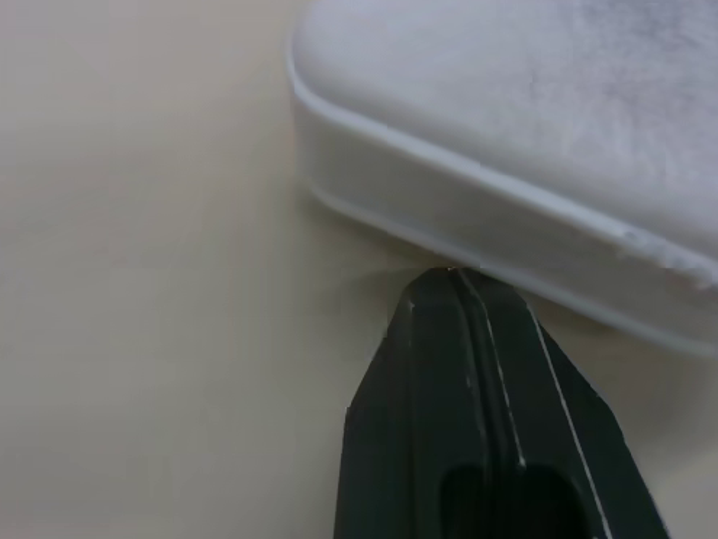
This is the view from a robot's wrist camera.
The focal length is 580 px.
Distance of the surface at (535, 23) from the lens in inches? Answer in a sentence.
The surface at (535, 23) sits about 3.2 in away.
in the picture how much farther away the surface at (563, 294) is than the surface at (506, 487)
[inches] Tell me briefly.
Roughly 1.1 in.
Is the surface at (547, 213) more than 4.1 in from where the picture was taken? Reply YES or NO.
NO
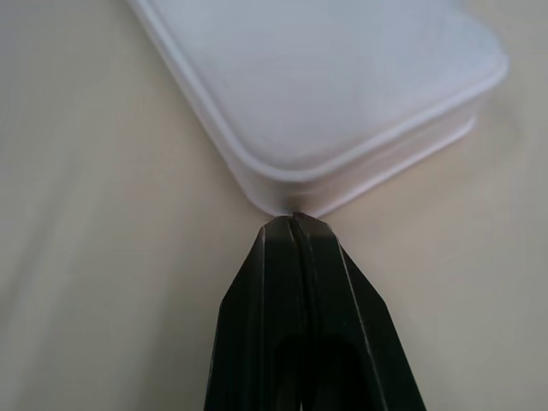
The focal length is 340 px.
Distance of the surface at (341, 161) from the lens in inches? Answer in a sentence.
The surface at (341, 161) sits about 3.6 in away.
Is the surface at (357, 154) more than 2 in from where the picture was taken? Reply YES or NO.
YES
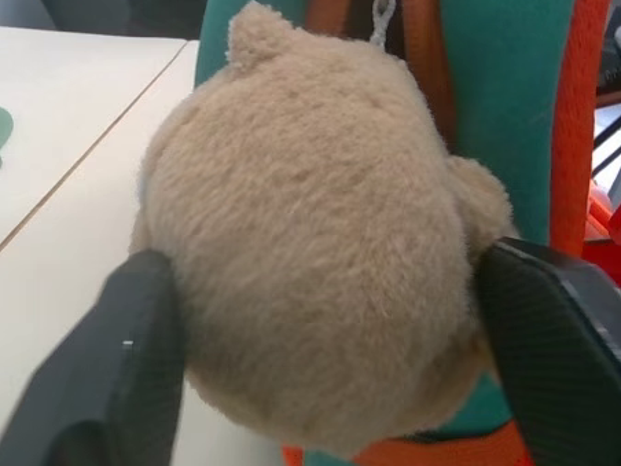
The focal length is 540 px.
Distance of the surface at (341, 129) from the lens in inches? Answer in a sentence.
The surface at (341, 129) sits about 3.3 in away.
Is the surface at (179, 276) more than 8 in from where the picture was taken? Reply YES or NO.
NO
